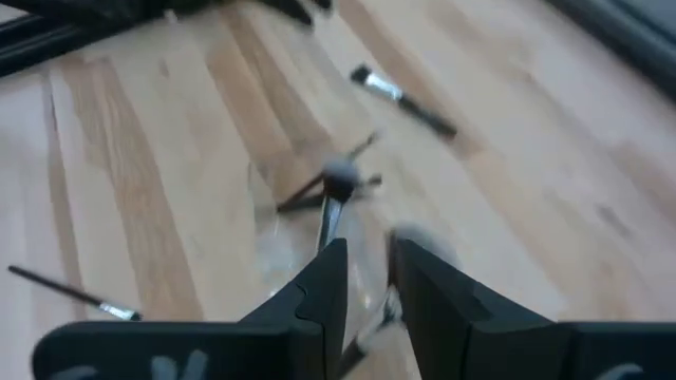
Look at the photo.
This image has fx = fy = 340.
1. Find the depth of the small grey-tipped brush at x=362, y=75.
approximately 367 mm
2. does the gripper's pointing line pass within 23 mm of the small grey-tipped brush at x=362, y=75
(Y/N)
N
